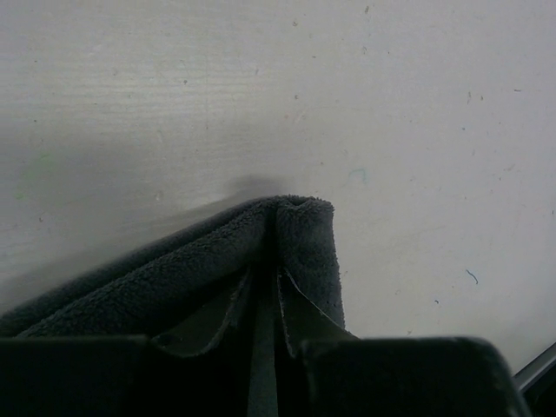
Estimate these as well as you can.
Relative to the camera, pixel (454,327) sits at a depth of 26 cm.
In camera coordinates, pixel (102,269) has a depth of 12 cm.
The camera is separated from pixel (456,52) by 21 cm.
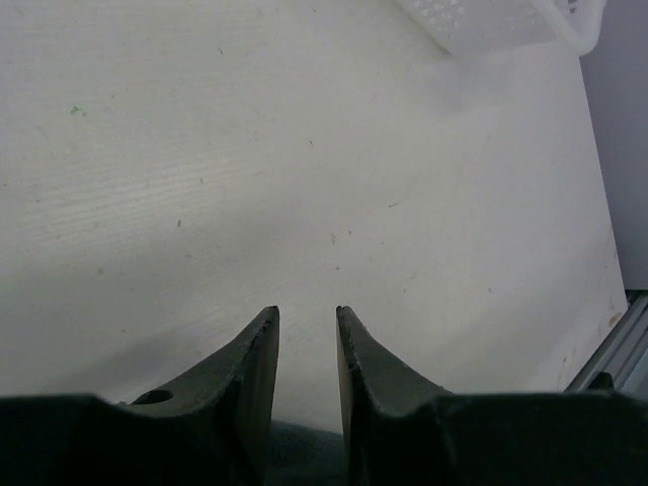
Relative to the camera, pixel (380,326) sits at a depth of 29 cm.
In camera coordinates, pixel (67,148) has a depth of 18 cm.
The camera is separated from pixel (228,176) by 23 cm.
